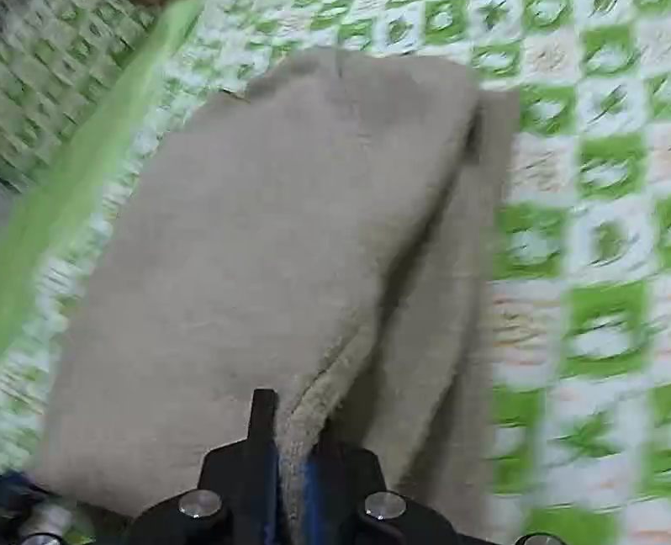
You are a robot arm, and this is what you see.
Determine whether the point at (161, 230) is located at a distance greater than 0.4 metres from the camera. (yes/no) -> No.
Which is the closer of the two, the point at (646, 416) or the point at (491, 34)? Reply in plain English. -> Checking the point at (646, 416) against the point at (491, 34), the one with less depth is the point at (646, 416).
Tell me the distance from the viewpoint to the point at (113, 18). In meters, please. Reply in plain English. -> Judging by eye, the point at (113, 18) is 0.658 metres from the camera.
